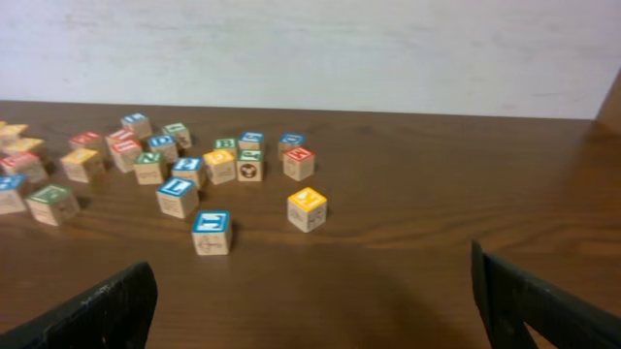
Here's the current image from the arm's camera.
To drag the blue block at <211, 228> away from the yellow block at <307, 208>, should I pull it rightward in the picture?
[1] no
[2] yes
[1] no
Is the blue block at <211, 228> inside a full-height crop that spans from the image's left edge to the gripper?
[1] no
[2] yes
[2] yes
